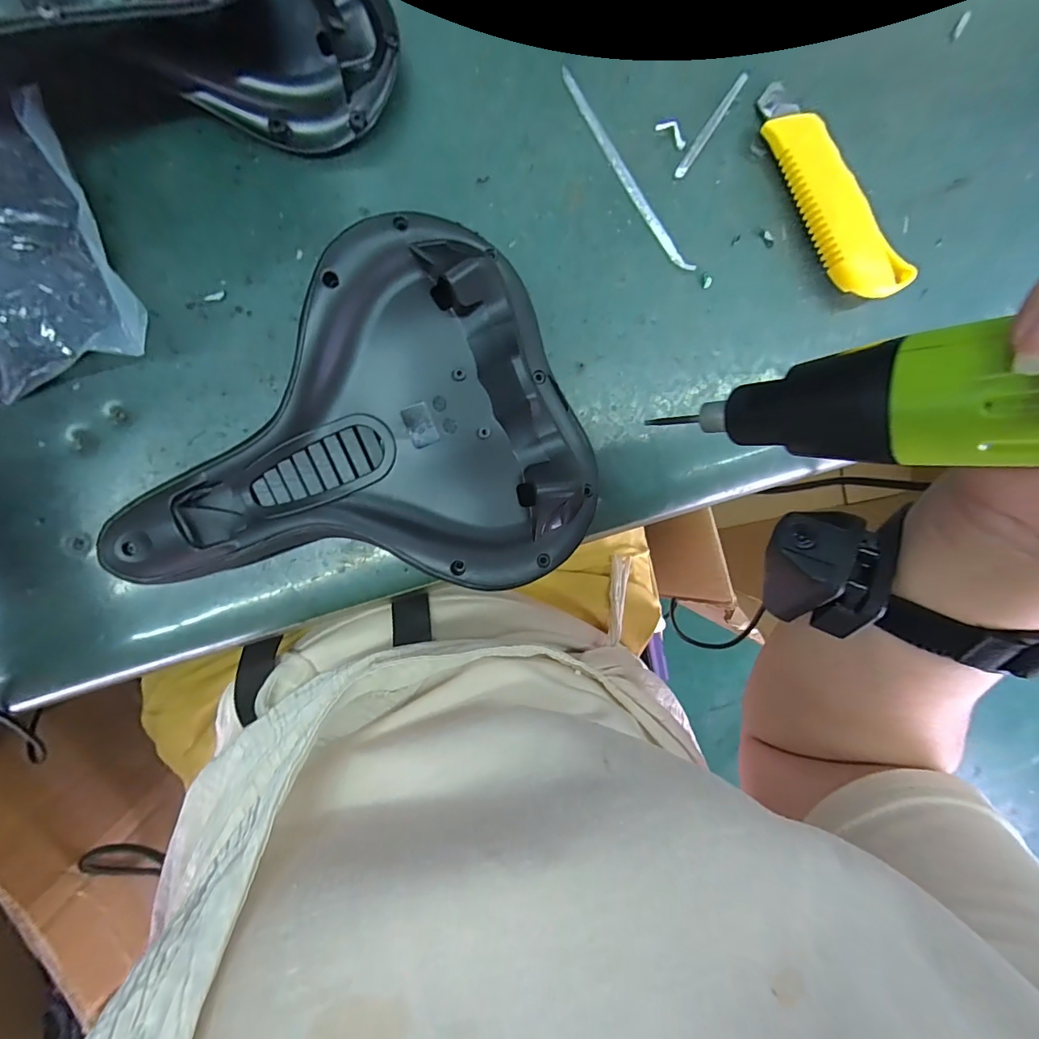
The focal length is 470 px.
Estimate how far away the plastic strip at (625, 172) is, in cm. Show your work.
Edge pixels: (562, 77), (688, 272)
Actual size ≈ 14.6 cm
Size in pixels = sqrt((688 - 562)^2 + (272 - 77)^2) = 232 px
Depth = focal length * actual size / size in pixels = 470 * 14.6 / 232 = 29.6 cm
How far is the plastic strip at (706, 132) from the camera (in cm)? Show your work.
Edge pixels: (746, 73), (675, 179)
Actual size ≈ 8.1 cm
Size in pixels = sqrt((746 - 675)^2 + (179 - 73)^2) = 128 px
Depth = focal length * actual size / size in pixels = 470 * 8.1 / 128 = 29.7 cm
